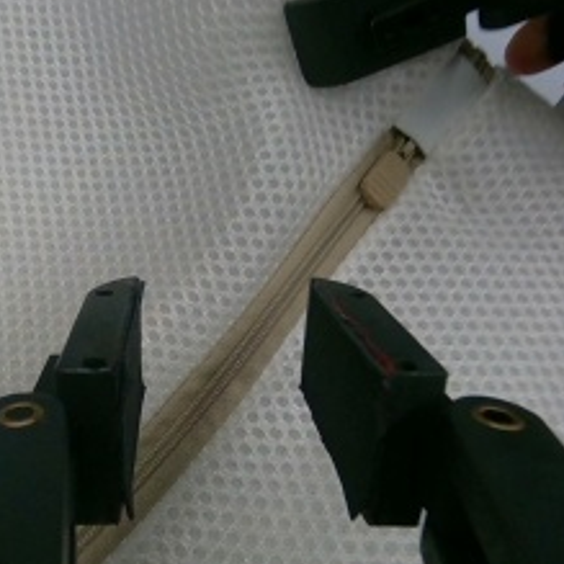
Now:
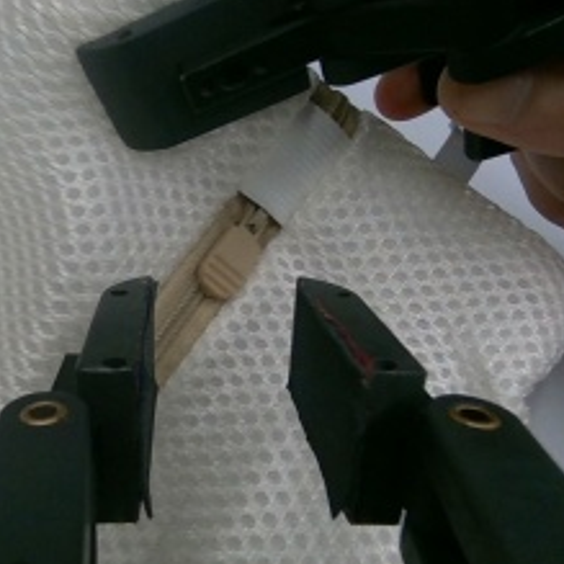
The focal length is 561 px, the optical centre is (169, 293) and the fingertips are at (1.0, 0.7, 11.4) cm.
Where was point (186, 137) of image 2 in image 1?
[358, 76]
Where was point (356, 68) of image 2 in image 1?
[508, 13]
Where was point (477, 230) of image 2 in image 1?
out of view
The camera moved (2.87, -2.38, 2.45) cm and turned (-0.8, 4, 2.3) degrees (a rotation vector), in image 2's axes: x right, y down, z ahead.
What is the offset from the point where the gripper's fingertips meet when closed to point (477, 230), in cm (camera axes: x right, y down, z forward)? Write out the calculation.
In image 1: out of view, so can't triangulate
Depth ≈ 14.8 cm
Right of the camera = (x - centre x) * depth / focal length = (477 - 169) * 14.8 / 561 = 8.1 cm
Down from the camera = (y - centre y) * depth / focal length = (230 - 293) * 14.8 / 561 = -1.7 cm
Offset = (right, down, depth) - fingertips = (8.1, -1.7, 14.8) - (1.0, 0.7, 11.4) = (7.1, -2.4, 3.4) cm
Between the fingers? no
